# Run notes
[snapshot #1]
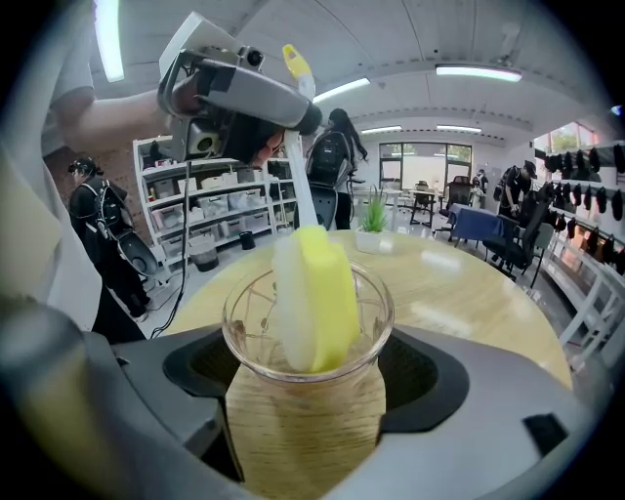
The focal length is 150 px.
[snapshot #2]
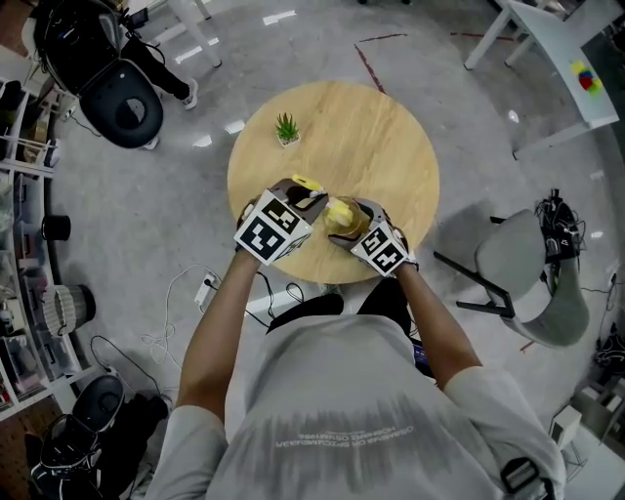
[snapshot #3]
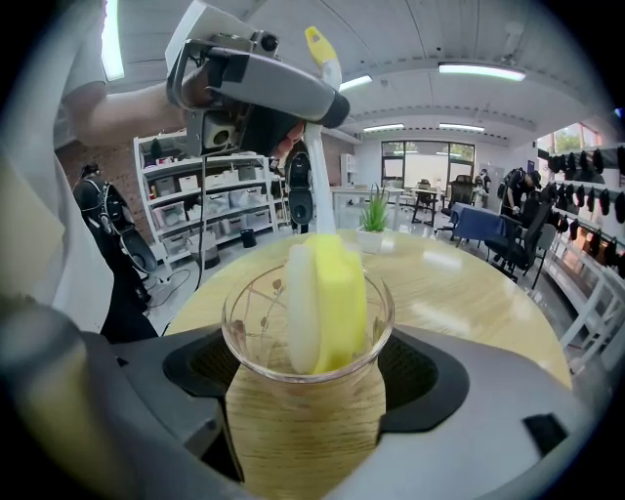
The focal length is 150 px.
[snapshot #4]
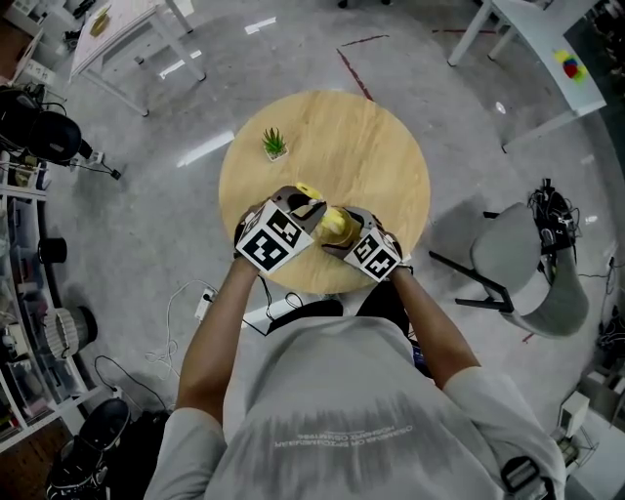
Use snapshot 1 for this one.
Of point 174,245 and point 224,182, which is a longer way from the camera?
Point 224,182
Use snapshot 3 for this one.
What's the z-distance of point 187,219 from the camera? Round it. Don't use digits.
One hundred seventy-seven centimetres
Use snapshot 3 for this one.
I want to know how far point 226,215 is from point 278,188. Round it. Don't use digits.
One hundred eighteen centimetres
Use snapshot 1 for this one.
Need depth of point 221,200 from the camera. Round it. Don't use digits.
Two hundred two centimetres
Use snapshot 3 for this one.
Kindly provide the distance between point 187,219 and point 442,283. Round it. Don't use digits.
Two hundred fifty-nine centimetres
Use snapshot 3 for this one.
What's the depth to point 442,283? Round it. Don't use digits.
Nineteen centimetres
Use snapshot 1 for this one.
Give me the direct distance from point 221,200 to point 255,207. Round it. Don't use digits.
Sixty-three centimetres
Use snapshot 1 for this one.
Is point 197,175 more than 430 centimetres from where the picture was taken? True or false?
False
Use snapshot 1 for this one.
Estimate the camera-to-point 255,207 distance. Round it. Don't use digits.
Two hundred forty-nine centimetres
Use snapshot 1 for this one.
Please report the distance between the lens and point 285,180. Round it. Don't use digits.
Two hundred eighty-five centimetres
